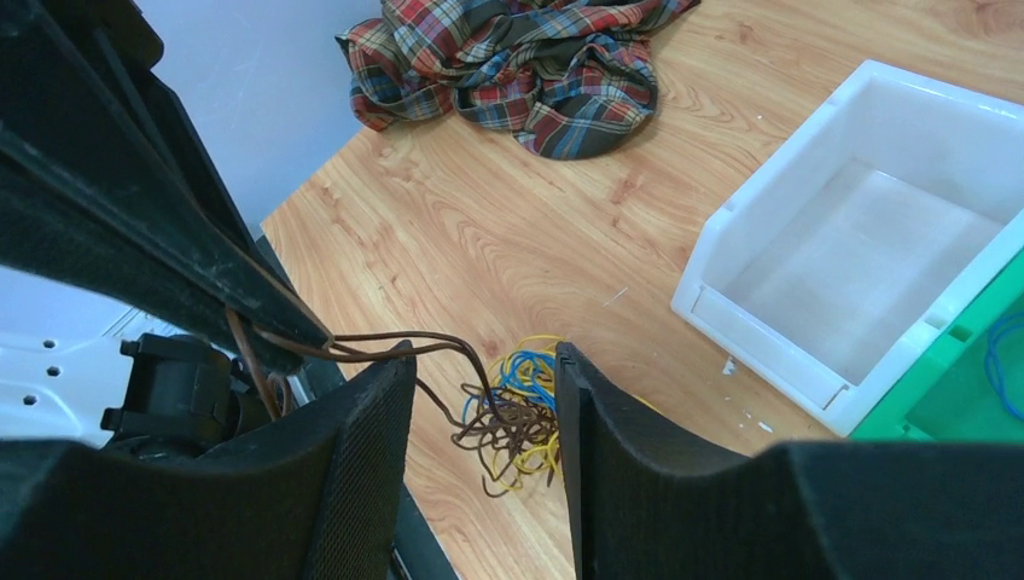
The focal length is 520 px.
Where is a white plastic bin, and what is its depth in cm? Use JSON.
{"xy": [865, 235], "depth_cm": 33.8}
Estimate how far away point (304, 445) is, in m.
0.07
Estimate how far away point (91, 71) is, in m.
0.08
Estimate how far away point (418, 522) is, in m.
0.38
